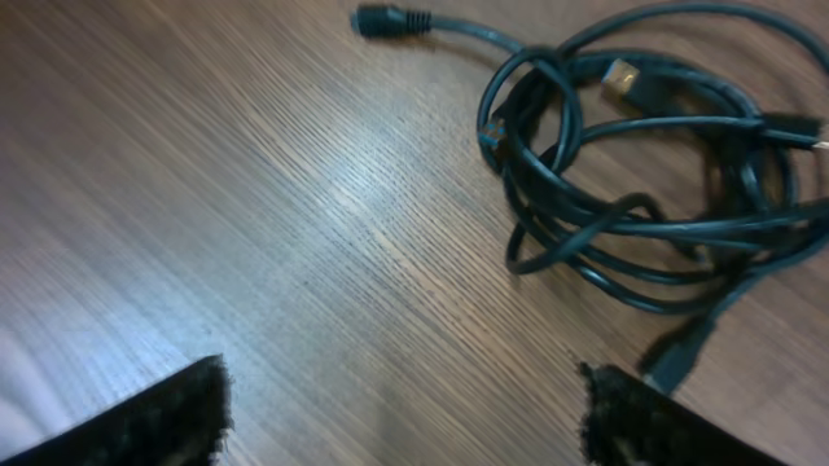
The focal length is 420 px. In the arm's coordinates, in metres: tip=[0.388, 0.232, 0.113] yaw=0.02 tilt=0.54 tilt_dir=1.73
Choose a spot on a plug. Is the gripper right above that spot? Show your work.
Plug: at (378, 20)
Where the gripper would land: (431, 319)
Error right in the image ≈ -0.029 m
Error up in the image ≈ 0.156 m
Image right, in the arm's axes = (cos(yaw), sin(yaw)) = (cos(0.02), sin(0.02)) = (1.000, 0.020)
Image up, in the arm's axes = (-sin(yaw), cos(yaw)) = (-0.020, 1.000)
Move = error right × image right + error up × image up = -0.029 × (1.000, 0.020) + 0.156 × (-0.020, 1.000) = (-0.032, 0.155) m
New position = tip + move = (0.388, 0.232) + (-0.032, 0.155) = (0.356, 0.387) m
Length of the move = √((-0.032)² + 0.155²) = 0.158 m
Lined up (within 0.02 m)? 0.158 ≥ 0.02, so no
